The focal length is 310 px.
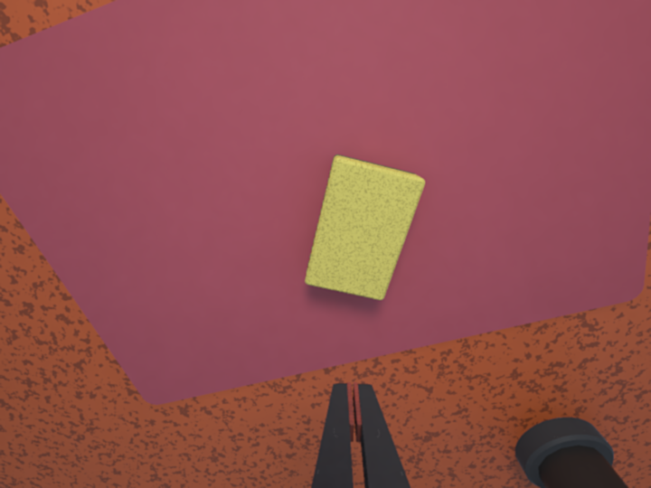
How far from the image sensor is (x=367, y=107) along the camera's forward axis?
216 mm

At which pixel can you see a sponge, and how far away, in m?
(362, 227), 0.221 m

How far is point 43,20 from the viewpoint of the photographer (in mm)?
202

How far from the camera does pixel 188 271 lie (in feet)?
0.876

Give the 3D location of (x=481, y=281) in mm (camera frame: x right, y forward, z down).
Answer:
(135, 266, 33)

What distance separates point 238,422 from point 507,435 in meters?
0.299

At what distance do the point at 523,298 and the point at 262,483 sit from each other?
37.1cm

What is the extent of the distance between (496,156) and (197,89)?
8.70 inches

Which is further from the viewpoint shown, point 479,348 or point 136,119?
point 479,348

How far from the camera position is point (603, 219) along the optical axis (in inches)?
9.57

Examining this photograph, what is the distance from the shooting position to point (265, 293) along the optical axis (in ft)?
0.898

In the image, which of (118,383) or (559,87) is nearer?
(559,87)

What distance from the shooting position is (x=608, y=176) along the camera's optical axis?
23.1 centimetres

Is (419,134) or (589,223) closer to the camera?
(419,134)

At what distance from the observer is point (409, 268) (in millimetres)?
262

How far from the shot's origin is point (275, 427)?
0.341m

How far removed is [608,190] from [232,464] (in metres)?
0.467

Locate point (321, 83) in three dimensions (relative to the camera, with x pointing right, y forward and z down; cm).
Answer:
(-0.3, 21.1, -11.1)
